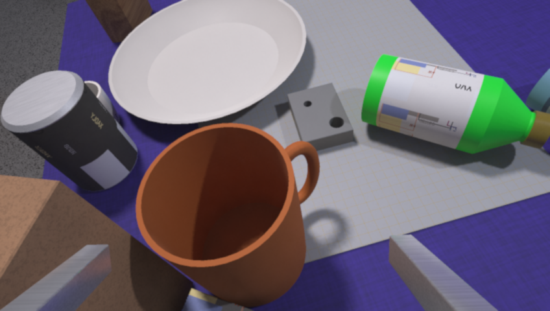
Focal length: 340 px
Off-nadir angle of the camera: 36°
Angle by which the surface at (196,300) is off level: 0°
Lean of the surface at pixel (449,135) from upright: 5°
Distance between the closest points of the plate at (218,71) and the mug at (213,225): 0.087m
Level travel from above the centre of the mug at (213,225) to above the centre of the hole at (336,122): 0.148m
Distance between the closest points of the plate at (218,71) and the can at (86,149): 0.018m
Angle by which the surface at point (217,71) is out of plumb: 90°
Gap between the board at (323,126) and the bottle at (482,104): 0.011m
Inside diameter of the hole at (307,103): 0.009m
